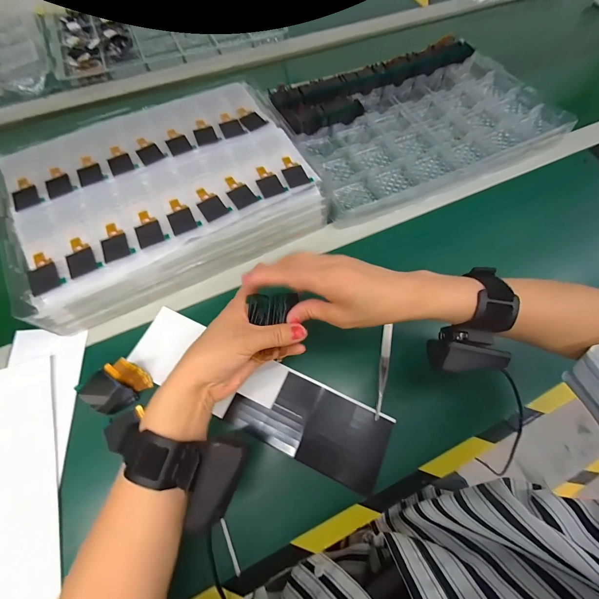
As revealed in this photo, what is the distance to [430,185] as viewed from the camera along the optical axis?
46.3cm

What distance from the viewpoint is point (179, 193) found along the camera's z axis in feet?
1.177

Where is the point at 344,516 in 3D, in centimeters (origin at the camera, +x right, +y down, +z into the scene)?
(4.5, 22.1, 30.1)

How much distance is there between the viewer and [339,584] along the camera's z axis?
269 millimetres

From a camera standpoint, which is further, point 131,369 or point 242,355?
point 131,369

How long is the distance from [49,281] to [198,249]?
0.153 m

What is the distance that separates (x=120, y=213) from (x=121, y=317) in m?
0.126

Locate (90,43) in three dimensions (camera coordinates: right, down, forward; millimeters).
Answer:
(-400, -489, 566)

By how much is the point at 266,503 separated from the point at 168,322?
23.9 cm

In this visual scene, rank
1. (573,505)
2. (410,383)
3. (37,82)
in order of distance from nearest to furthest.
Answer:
(573,505)
(410,383)
(37,82)

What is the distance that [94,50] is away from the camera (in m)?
0.561

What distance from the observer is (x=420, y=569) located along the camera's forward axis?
0.220m

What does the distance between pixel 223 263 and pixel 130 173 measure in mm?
161

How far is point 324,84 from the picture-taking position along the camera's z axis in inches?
20.60

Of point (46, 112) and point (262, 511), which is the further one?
point (46, 112)

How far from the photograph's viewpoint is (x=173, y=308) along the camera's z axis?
0.382 m

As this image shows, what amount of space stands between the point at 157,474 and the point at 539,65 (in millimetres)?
1322

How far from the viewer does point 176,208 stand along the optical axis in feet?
1.147

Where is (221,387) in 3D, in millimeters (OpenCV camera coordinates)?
(-67, 75, 254)

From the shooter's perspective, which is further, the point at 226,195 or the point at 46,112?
the point at 46,112

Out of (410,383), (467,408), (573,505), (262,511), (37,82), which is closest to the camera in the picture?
(573,505)

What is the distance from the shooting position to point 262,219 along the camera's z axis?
1.204 ft

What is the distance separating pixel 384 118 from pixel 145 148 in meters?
0.394
